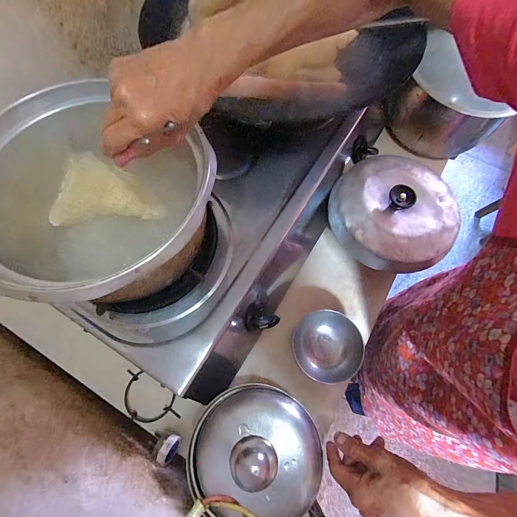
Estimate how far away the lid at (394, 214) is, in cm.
52.2
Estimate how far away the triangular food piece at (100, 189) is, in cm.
41.0
